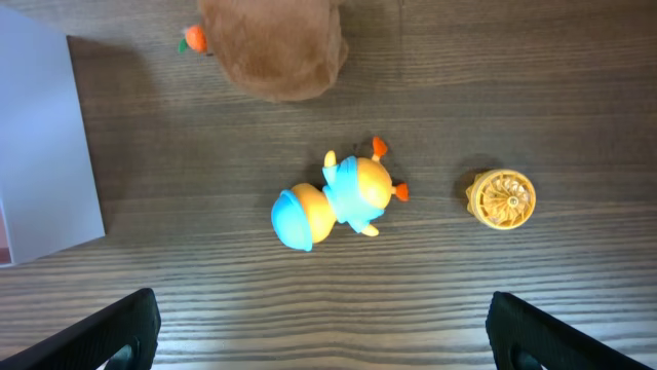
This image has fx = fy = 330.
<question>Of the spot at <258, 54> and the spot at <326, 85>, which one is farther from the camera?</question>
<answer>The spot at <326, 85></answer>
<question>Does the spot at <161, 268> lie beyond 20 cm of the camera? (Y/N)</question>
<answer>Y</answer>
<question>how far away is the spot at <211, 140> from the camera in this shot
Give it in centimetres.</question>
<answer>30.5 cm</answer>
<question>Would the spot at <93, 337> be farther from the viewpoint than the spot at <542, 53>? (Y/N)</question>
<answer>N</answer>
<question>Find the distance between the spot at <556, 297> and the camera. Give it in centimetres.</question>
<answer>30.5 cm</answer>
